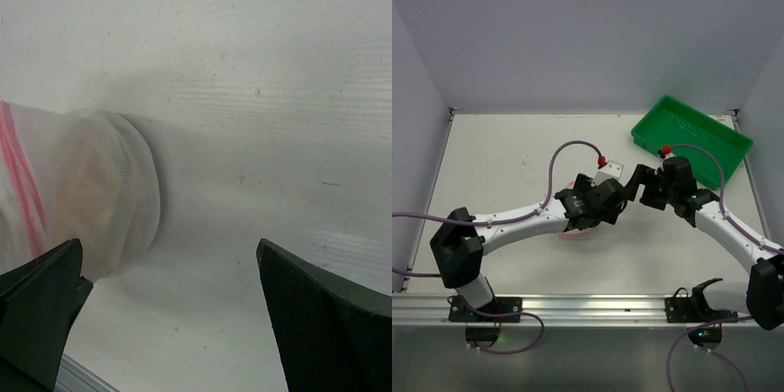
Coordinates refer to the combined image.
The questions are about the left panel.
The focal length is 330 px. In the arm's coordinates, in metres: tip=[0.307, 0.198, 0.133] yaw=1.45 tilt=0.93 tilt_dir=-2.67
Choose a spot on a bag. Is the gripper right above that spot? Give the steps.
Bag: pixel (72, 200)
Where the gripper would land: (265, 201)
Error right in the image: about -0.103 m
Error up in the image: about 0.004 m
Image right, in the arm's axes = (cos(yaw), sin(yaw)) = (cos(1.45), sin(1.45)) = (0.121, 0.993)
Image up, in the arm's axes = (-sin(yaw), cos(yaw)) = (-0.993, 0.121)
Move = error right * image right + error up * image up = -0.103 * (0.121, 0.993) + 0.004 * (-0.993, 0.121) = (-0.016, -0.102) m
New position = tip + move = (0.307, 0.198) + (-0.016, -0.102) = (0.291, 0.096) m
Distance to move = sqrt((-0.016)^2 + (-0.102)^2) = 0.103 m
Lined up (within 0.02 m)? 0.103 >= 0.02, so no
